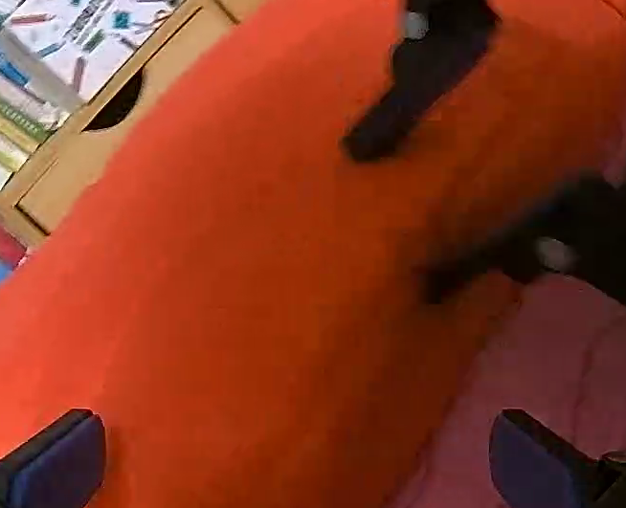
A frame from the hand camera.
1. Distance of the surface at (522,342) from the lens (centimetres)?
Looks like 19.5 centimetres.
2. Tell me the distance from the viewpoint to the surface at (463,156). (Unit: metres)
0.186 metres, roughly.
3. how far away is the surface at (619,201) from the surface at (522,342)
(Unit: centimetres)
They're about 6.9 centimetres apart.
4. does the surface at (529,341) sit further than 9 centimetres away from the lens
yes
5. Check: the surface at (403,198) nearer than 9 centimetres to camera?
no
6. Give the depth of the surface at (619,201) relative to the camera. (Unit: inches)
The surface at (619,201) sits about 5.3 inches away.
